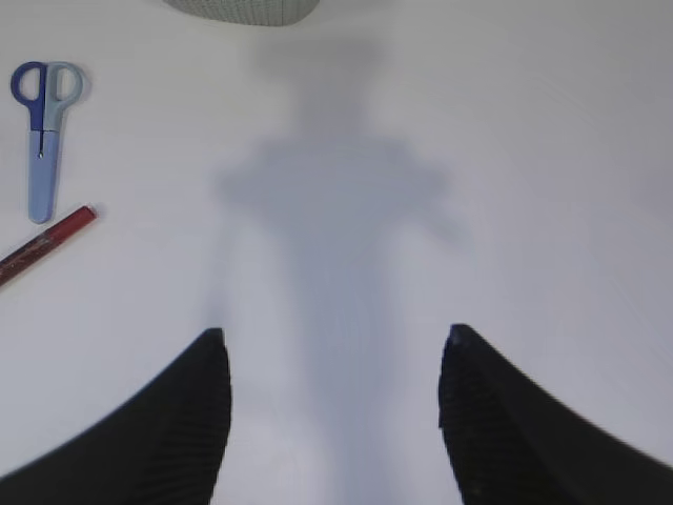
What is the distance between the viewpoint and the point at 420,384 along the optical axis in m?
0.389

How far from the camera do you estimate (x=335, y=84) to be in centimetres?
41.4

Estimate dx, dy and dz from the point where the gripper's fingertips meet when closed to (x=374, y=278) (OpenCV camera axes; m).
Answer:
(0.029, 0.010, 0.276)

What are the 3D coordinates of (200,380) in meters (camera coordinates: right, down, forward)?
(-0.025, 0.027, 0.094)

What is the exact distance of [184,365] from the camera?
0.097 m

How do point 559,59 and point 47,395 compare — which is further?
point 559,59

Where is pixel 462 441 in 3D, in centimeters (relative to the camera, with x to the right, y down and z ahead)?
(2.5, 4.2, 10.5)

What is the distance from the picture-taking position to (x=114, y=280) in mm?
383

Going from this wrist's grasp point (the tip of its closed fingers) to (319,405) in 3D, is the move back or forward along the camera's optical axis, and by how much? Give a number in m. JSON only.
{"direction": "forward", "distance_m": 0.261}

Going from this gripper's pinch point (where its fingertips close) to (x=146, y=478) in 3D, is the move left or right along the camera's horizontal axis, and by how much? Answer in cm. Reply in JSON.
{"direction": "left", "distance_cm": 2.5}

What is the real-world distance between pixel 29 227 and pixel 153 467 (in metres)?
0.373

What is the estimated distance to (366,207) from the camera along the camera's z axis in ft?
1.324

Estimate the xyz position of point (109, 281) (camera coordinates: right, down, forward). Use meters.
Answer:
(-0.168, 0.036, 0.383)

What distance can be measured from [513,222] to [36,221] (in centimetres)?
36.1

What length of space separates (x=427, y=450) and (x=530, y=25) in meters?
0.349

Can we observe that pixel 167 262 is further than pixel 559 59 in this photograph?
No

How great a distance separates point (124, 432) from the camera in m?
0.077

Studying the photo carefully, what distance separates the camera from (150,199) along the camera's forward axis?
39.2 centimetres

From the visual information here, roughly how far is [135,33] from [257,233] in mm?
184

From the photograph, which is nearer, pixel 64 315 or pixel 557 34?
pixel 64 315

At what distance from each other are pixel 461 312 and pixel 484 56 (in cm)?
21.0

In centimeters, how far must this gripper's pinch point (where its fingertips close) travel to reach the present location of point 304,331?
27.3

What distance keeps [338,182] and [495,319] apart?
0.530 ft

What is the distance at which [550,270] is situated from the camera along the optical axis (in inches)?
16.03

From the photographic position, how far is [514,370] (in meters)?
0.096
